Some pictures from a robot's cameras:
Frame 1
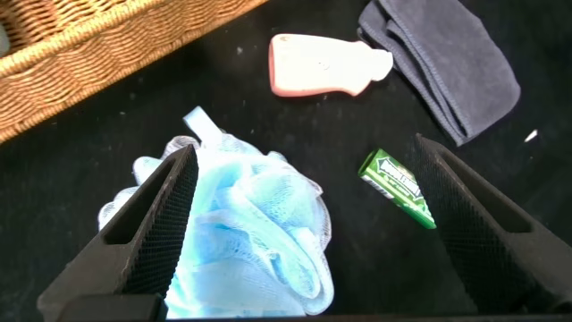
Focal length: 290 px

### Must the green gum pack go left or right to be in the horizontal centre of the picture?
Left.

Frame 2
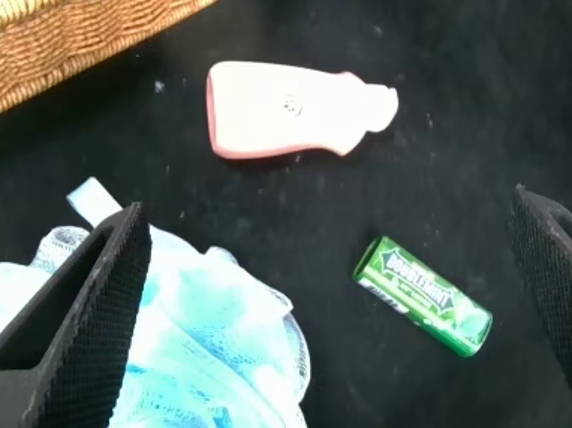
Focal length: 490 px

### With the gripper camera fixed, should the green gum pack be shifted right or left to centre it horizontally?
Left.

